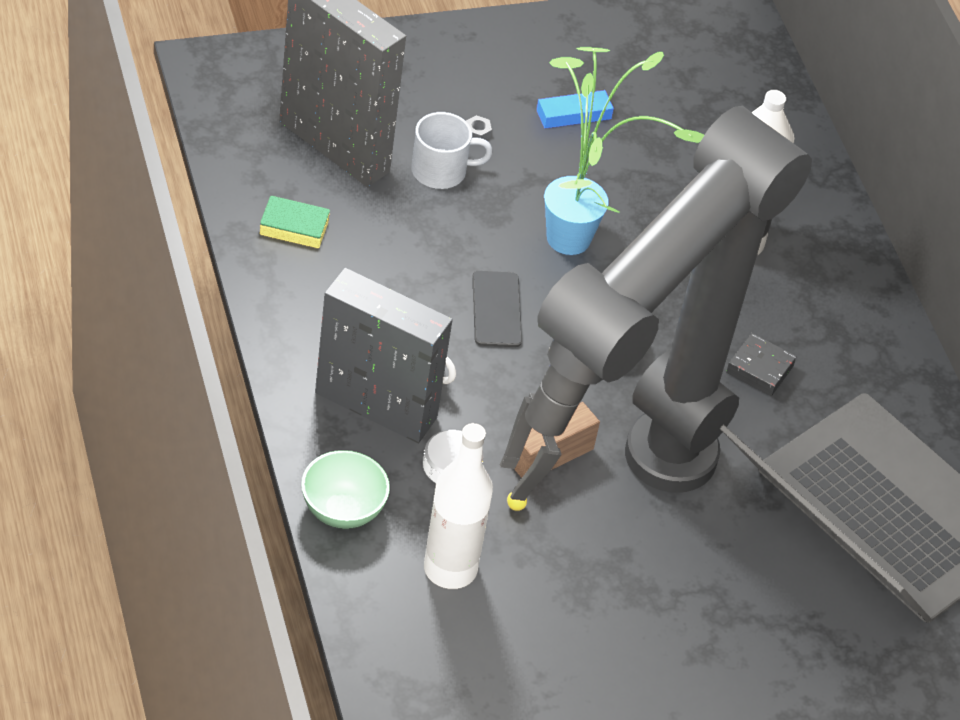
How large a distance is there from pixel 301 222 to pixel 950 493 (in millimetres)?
1061

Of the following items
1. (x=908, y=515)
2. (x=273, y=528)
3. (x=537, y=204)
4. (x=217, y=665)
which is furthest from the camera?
(x=273, y=528)

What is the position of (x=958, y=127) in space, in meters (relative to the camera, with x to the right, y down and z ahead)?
(0.708, -0.344, 3.912)

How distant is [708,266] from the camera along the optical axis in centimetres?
351.6

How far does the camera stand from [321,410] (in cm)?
385.3

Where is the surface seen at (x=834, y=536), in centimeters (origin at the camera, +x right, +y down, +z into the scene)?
(49.9, 24.9, 372.2)

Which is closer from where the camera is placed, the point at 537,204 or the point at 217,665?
the point at 217,665

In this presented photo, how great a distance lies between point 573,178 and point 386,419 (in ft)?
1.74

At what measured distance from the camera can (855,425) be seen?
3931 millimetres

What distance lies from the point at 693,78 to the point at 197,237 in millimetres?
1264

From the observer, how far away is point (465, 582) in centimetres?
367.2

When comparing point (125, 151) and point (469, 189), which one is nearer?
point (125, 151)

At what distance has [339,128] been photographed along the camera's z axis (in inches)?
162.10

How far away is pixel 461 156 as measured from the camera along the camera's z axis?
413.1 cm

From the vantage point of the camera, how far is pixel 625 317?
10.681 ft

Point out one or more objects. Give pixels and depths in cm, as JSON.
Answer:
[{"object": "bottle", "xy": [459, 515], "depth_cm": 354.5}, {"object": "sponge", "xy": [294, 221], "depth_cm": 405.2}]

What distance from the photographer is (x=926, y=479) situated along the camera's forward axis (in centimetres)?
387.9

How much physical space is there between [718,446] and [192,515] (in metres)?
0.78
